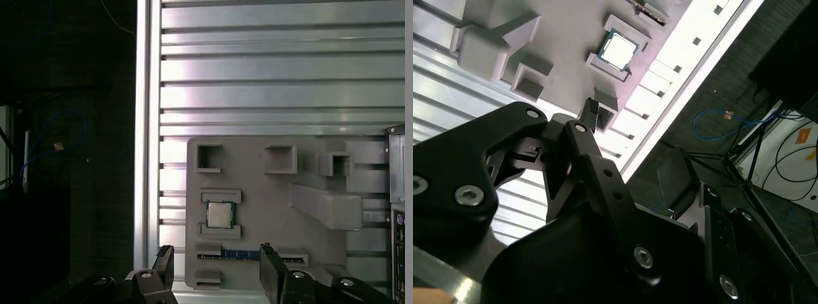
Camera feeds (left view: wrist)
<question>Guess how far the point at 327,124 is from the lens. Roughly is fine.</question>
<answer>35 cm.</answer>
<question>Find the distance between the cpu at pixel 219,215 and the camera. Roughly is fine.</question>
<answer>I'd estimate 33 cm.</answer>
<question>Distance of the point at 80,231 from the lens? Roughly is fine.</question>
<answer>124 cm, roughly.</answer>
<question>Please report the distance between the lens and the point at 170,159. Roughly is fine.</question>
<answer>It's about 36 cm away.</answer>
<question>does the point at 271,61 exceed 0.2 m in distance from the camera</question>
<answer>yes</answer>
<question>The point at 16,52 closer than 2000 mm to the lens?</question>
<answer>yes</answer>
